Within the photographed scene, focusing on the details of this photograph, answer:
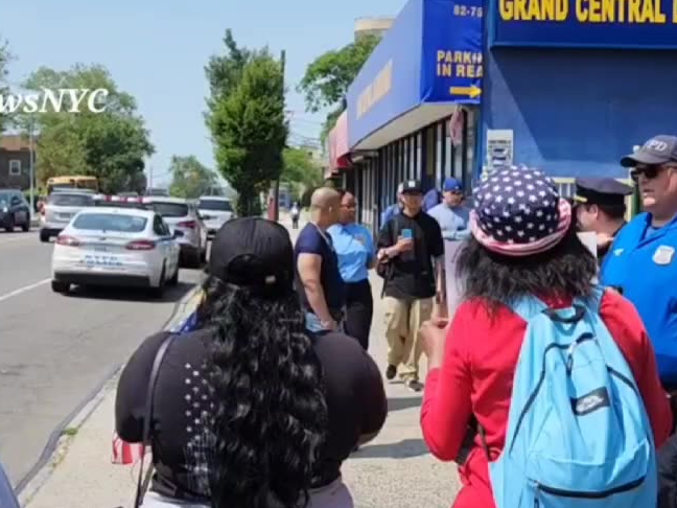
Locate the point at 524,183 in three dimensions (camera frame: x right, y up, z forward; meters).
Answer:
(0.49, 0.18, 2.99)

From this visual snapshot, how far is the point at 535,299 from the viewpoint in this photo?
2.93 meters

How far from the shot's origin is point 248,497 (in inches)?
108

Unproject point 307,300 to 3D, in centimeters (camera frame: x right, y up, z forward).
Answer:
(-20, -30, 739)

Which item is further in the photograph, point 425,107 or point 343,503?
point 425,107

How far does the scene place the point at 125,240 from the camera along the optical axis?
1827cm

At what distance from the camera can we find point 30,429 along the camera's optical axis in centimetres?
916

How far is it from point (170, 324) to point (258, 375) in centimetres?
1309

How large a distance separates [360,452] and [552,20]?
27.8 ft

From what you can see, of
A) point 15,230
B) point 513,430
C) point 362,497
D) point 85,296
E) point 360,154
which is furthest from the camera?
point 15,230

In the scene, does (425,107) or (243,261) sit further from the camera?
(425,107)

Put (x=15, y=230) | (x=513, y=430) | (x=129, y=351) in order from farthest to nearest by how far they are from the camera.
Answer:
(x=15, y=230), (x=129, y=351), (x=513, y=430)

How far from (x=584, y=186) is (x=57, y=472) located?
3843mm

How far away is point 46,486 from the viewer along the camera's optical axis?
23.4ft

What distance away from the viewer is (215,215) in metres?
35.4

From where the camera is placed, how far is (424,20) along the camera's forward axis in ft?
48.1

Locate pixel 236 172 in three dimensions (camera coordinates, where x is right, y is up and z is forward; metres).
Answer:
(-4.45, 3.54, 50.71)

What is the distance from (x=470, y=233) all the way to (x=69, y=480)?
480cm

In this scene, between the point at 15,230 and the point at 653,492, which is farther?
the point at 15,230

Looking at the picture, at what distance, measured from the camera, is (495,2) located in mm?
14582

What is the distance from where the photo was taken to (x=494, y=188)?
301 centimetres

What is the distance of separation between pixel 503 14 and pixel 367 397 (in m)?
12.3

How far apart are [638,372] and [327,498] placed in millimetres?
884
